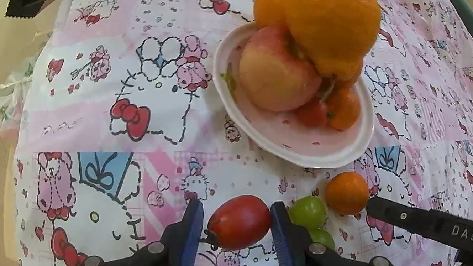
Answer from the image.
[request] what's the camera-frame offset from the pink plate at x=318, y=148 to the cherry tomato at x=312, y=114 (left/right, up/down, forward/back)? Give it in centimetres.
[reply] left 1, up 3, back 1
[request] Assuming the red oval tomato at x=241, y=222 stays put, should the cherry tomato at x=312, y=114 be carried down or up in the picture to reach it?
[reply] down
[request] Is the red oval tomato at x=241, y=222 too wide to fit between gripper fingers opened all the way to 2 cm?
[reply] Yes.
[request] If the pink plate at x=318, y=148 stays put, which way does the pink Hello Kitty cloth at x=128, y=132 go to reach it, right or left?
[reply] right
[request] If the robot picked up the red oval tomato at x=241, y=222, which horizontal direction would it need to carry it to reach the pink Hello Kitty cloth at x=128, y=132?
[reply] left
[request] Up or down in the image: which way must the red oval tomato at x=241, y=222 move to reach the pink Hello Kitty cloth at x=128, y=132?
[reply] up
